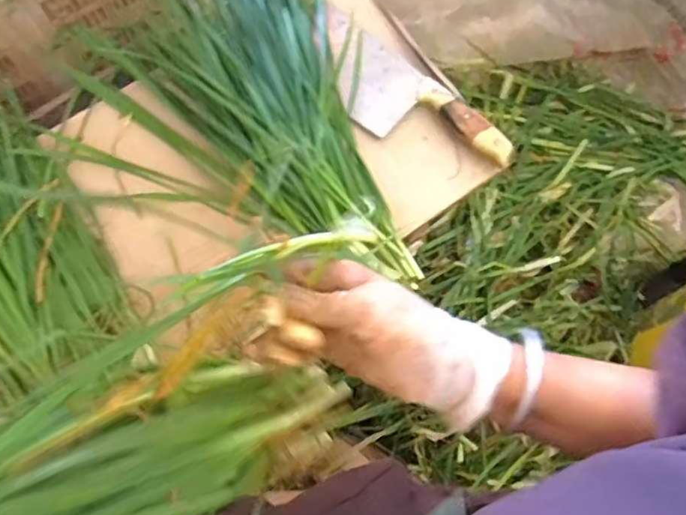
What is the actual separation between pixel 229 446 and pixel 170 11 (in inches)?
22.13

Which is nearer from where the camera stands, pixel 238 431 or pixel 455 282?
pixel 238 431

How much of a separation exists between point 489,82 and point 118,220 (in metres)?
0.588

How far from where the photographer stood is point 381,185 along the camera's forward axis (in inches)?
25.49

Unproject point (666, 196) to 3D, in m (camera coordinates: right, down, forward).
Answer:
(0.472, -0.089, 0.856)

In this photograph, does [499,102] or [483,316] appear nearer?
[483,316]

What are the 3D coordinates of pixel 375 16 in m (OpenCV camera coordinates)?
(0.039, -0.282, 0.706)

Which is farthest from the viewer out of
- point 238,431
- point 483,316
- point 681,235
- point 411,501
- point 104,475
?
point 681,235

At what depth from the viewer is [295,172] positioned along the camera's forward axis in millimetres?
590

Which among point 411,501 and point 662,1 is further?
point 662,1

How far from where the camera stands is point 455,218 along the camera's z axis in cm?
83.3

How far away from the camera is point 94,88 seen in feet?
2.174

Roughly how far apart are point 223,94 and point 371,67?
167mm

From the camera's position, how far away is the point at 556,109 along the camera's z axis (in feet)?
2.982

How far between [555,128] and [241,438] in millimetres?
740

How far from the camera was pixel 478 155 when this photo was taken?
25.48 inches

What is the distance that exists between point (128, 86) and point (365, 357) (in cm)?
48.9

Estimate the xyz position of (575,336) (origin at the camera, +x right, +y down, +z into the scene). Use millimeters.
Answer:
(324, 110, 819)

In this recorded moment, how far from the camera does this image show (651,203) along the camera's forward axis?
852mm

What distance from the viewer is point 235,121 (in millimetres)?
626

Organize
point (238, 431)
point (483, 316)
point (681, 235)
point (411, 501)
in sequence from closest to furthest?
point (238, 431)
point (411, 501)
point (483, 316)
point (681, 235)

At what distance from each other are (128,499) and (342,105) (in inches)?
18.63

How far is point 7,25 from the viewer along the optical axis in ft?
2.432
